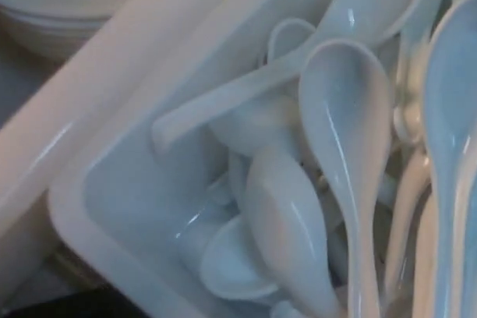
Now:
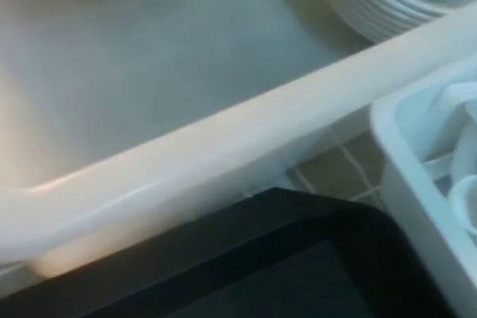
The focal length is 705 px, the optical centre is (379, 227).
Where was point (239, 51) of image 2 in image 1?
out of view
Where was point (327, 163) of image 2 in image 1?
hidden
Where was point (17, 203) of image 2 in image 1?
out of view
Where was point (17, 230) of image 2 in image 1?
out of view
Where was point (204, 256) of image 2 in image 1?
out of view
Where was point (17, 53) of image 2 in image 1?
out of view
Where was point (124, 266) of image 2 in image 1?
out of view
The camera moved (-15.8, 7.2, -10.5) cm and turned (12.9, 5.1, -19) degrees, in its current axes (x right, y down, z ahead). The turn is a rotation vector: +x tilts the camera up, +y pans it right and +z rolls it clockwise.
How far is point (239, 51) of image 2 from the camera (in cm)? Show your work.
In image 1: out of view, so can't triangulate
Depth by eye: about 48.9 cm
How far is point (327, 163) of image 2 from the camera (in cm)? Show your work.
In image 1: hidden, so can't triangulate
Depth by eye: about 46.7 cm
